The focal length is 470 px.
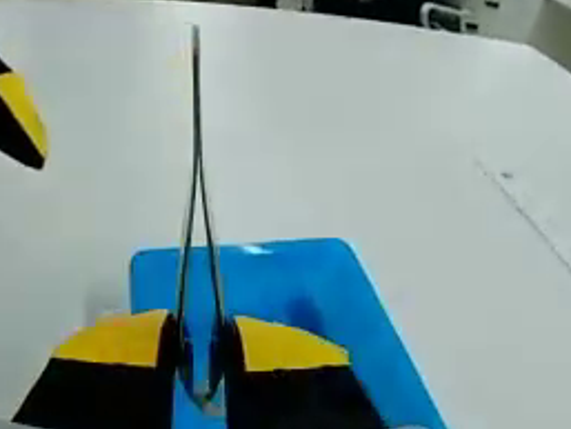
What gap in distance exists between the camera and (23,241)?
0.270 meters

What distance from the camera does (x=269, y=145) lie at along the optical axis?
0.426 m

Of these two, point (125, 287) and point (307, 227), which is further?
point (307, 227)

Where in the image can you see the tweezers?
(196, 187)

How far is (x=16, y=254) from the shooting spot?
26.1 cm

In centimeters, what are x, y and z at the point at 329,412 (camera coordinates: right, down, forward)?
(0.9, 3.6, 8.0)

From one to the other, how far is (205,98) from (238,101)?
3.6cm

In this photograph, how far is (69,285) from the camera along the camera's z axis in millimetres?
259

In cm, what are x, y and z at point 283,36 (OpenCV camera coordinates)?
(0.1, -26.3, 66.6)

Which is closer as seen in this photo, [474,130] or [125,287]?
[125,287]

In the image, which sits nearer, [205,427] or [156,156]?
[205,427]

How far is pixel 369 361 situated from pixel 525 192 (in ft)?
1.063

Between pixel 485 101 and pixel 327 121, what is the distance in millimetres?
308

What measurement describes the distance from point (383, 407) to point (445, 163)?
31.3cm

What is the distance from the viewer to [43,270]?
0.260 metres

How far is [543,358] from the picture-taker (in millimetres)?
295

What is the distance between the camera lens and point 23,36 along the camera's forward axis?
1.586ft

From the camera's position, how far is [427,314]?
311mm
